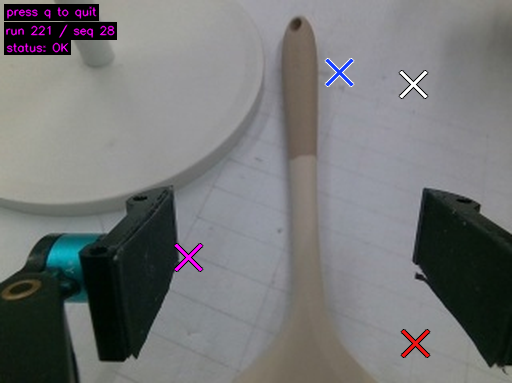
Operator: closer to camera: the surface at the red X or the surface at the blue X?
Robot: The surface at the red X, it seems.
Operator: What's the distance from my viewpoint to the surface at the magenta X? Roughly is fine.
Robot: Approximately 17 centimetres.
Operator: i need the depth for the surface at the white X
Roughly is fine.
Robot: Maybe 23 centimetres.
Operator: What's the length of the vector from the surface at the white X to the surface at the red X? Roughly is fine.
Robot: 17 centimetres or so.
